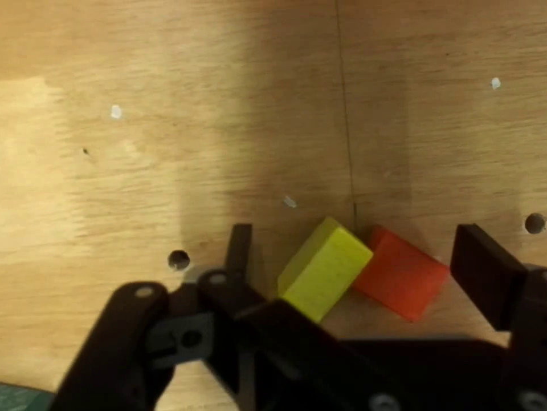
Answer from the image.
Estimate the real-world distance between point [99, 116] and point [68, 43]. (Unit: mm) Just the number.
32
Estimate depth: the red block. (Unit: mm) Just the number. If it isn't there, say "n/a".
169
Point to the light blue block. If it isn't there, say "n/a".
n/a
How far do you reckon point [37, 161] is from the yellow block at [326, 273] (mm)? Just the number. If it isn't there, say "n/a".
131
